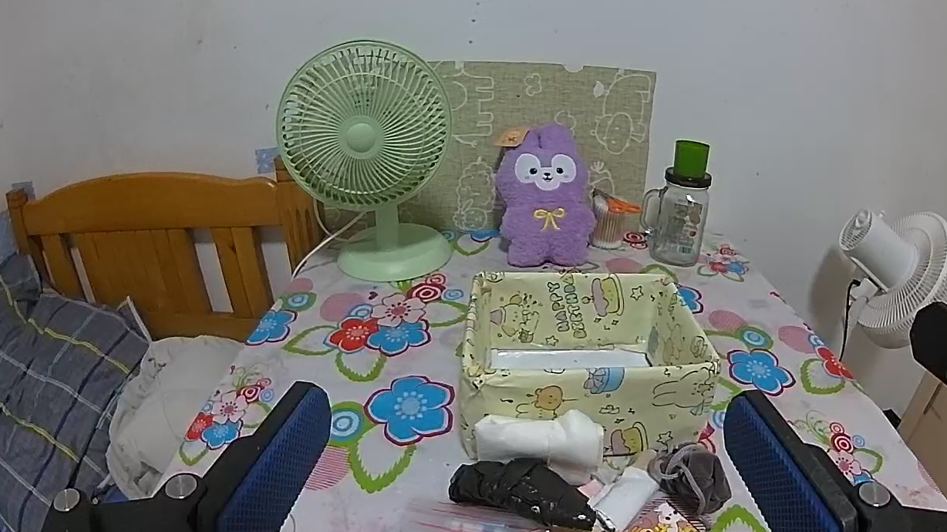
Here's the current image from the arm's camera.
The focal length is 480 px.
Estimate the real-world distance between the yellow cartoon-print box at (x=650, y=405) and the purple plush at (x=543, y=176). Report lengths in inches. They're about 16.7 inches apart.
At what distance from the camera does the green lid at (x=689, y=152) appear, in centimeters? It's roughly 65.7 centimeters from the lens.
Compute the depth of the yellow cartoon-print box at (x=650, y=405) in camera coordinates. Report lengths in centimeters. It's 34.6 centimeters away.
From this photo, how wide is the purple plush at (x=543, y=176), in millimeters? The purple plush at (x=543, y=176): about 121 millimeters.
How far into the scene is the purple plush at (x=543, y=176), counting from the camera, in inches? Somewhere near 27.4 inches.
